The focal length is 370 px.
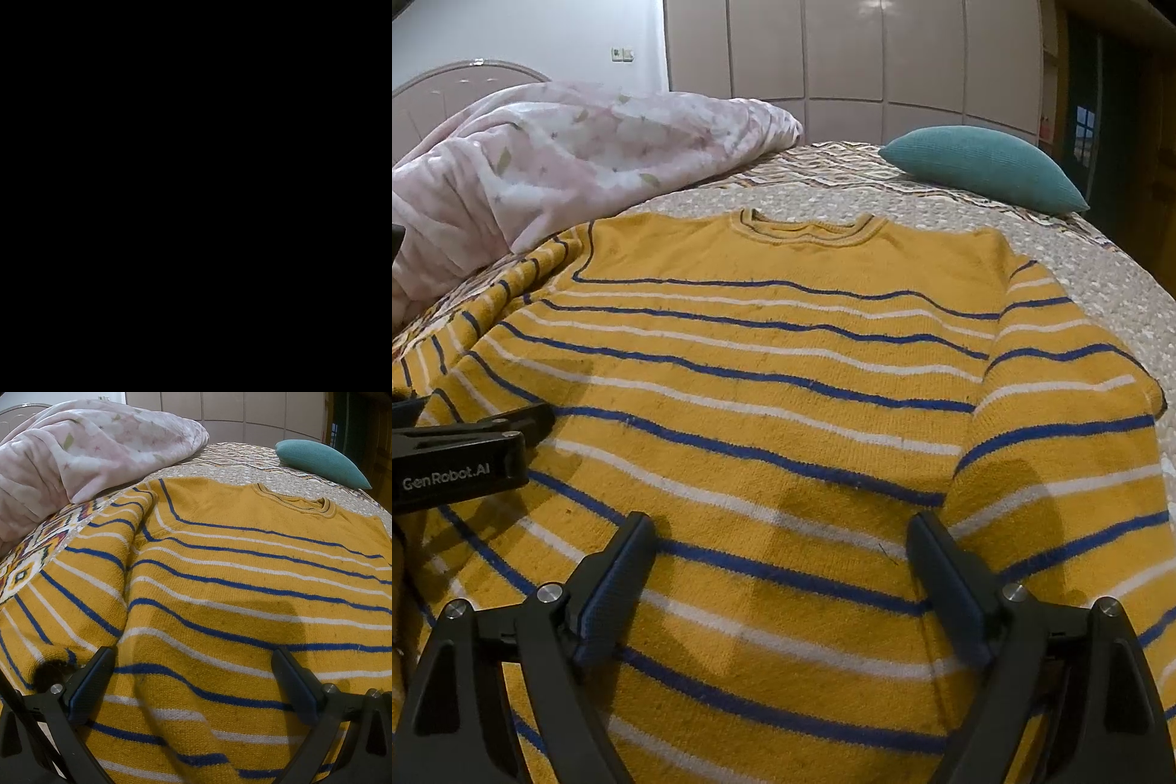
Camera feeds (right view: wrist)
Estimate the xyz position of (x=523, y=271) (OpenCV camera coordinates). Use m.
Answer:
(-0.229, -0.110, 0.256)

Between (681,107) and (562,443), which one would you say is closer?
(562,443)

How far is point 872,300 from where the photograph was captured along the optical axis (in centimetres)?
21.2

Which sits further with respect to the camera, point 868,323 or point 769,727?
point 868,323

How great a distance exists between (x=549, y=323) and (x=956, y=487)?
0.27m

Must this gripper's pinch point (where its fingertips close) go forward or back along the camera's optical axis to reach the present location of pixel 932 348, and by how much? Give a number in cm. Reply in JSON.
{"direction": "forward", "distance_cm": 4.3}

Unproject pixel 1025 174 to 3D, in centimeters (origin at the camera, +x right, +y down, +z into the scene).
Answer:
(44.9, -41.8, 49.7)

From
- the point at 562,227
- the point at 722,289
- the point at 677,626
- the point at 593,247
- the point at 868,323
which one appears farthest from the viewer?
the point at 562,227

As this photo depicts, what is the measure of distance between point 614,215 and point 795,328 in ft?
1.61

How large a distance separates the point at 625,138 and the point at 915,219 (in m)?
0.49

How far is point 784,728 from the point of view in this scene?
0.208ft

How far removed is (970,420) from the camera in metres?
0.14

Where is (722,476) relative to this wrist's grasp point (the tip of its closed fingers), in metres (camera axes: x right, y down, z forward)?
(-0.022, -0.014, 0.002)

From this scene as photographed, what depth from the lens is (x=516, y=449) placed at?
10.7 cm

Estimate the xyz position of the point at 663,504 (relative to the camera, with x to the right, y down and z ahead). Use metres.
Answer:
(-0.042, 0.039, 0.120)

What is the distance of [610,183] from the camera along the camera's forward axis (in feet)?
1.57

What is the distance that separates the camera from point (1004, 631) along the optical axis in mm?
55

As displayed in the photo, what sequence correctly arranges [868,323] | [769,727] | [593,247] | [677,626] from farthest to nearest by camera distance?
[593,247] > [868,323] > [677,626] > [769,727]

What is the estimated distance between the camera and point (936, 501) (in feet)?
0.38

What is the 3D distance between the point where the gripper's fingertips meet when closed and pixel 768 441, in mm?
29

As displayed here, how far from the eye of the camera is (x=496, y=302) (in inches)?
8.80

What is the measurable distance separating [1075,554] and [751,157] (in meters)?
0.95

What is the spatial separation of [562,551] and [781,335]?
0.14 meters

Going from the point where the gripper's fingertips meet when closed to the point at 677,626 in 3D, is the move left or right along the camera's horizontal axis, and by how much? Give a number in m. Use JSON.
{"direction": "left", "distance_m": 0.031}

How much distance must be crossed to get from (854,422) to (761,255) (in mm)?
183

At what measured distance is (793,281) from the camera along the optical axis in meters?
0.24

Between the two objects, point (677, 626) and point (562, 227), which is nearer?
point (677, 626)
